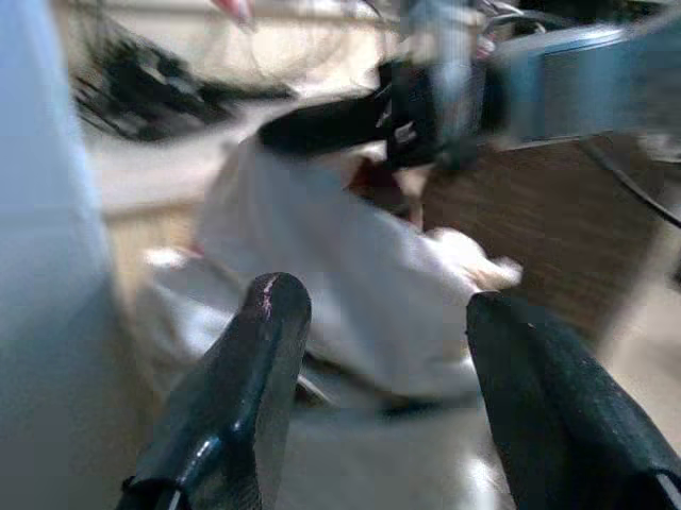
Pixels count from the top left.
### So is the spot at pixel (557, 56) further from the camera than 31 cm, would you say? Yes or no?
No

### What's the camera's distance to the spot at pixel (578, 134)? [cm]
22.7 cm

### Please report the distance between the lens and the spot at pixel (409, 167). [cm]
25.4 cm

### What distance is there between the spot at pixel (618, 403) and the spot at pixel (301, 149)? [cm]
22.4 cm

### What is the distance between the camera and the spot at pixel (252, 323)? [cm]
7.6 cm

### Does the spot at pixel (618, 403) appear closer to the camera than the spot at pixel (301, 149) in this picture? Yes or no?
Yes

